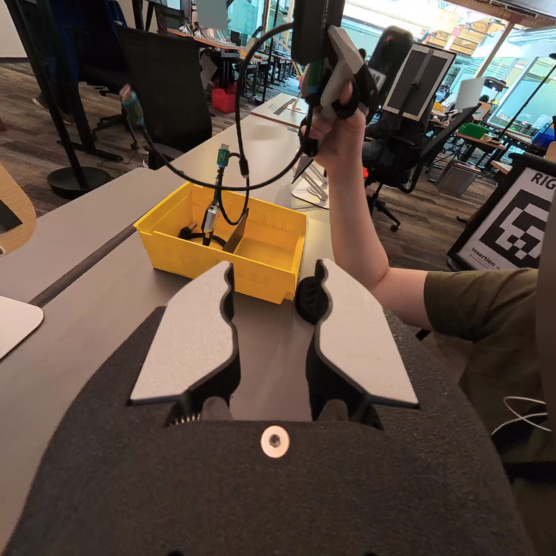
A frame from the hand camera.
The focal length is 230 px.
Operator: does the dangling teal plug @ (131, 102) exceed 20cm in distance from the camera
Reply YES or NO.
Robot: YES
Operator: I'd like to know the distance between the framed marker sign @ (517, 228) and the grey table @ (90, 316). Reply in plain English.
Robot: approx 94.1cm
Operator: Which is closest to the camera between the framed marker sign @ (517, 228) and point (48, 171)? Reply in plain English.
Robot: The framed marker sign @ (517, 228) sits closer.
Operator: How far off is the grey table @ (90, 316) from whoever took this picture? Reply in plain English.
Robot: Approximately 36.7cm.
